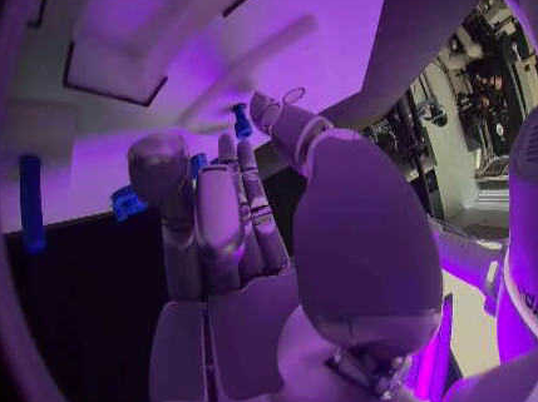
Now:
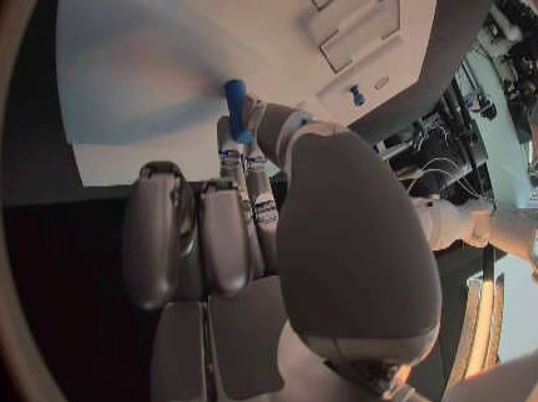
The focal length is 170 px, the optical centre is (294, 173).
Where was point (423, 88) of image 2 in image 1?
[369, 98]
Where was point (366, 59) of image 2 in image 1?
[246, 61]
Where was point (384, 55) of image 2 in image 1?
[284, 52]
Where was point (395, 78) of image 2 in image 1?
[322, 87]
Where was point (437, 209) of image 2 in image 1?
hidden
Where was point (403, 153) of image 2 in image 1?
hidden
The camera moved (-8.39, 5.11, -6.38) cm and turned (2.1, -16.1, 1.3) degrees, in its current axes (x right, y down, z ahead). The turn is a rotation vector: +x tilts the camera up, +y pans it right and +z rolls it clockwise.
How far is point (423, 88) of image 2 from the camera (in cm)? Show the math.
In image 1: (369, 98)
Lens distortion: too large to triangulate
Depth ≈ 31.0 cm
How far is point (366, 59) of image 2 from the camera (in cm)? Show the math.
In image 1: (246, 61)
Lens distortion: too large to triangulate
Depth ≈ 16.3 cm
